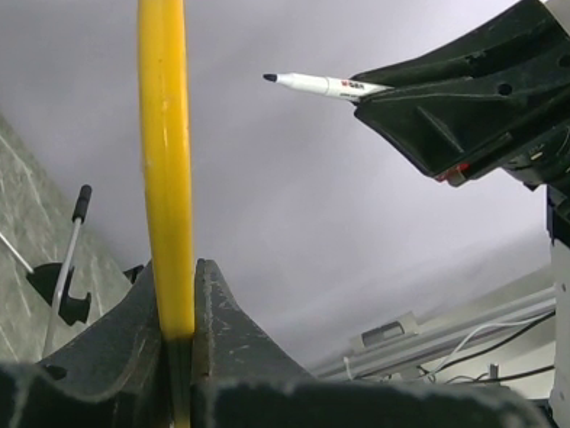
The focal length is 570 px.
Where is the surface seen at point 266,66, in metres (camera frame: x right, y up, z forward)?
(-0.022, 0.168, 0.642)

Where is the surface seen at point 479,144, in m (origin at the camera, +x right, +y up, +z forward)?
(0.109, 0.040, 0.336)

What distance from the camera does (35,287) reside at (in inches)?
20.31

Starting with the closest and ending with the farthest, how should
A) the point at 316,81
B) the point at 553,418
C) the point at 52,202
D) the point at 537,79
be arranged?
the point at 316,81 < the point at 537,79 < the point at 553,418 < the point at 52,202

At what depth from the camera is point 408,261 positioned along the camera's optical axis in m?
0.833

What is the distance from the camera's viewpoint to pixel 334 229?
30.78 inches

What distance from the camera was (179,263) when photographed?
0.086 meters

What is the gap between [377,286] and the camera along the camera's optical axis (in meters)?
0.851

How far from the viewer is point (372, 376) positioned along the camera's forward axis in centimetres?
86.3

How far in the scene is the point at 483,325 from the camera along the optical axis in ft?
2.765

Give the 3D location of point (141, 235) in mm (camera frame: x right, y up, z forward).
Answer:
(-190, -29, 736)

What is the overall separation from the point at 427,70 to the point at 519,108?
5.4 cm

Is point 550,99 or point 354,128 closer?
point 550,99

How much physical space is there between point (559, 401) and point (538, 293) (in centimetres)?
35.8

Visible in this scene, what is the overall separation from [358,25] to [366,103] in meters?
0.367

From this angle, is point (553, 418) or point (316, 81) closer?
point (316, 81)

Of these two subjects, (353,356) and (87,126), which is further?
(353,356)

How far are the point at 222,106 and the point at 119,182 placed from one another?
6.30 inches

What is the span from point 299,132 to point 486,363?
448mm

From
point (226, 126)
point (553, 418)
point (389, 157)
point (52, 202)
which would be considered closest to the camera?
point (553, 418)

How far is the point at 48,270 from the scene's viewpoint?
522 mm

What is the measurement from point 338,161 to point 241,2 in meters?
0.232

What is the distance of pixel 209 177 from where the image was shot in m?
0.707
